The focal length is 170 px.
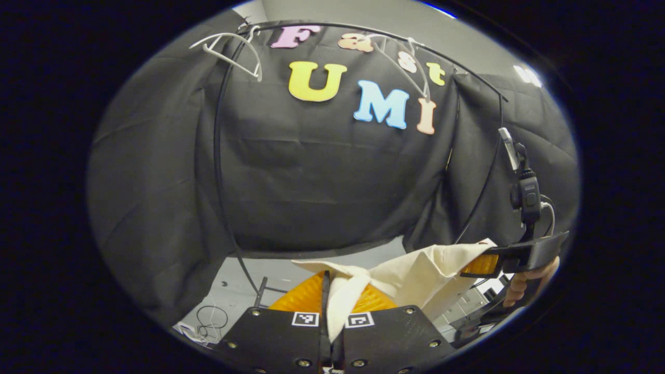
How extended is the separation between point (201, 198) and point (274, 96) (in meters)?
0.846

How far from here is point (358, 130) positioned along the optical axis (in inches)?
34.97

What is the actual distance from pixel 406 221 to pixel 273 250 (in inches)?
45.47

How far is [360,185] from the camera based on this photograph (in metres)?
1.066

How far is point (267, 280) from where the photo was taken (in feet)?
3.275

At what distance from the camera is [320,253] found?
1257 mm

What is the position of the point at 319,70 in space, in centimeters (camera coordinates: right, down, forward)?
(-7.2, -75.0, 69.7)

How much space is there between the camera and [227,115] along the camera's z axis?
2.275 feet

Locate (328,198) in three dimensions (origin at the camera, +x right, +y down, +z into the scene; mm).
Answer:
(-30, 65, 1070)

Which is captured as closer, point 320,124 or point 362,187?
point 320,124

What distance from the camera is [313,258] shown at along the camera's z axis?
1210 mm

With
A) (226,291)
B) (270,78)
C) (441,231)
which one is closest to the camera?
(270,78)

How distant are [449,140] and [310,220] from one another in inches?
45.16

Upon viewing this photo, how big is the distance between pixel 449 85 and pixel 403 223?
1.306 meters

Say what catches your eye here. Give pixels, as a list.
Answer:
- cream shirt [415,278]

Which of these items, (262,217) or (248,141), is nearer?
(248,141)

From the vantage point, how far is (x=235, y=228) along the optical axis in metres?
1.013

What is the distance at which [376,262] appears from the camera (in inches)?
47.55
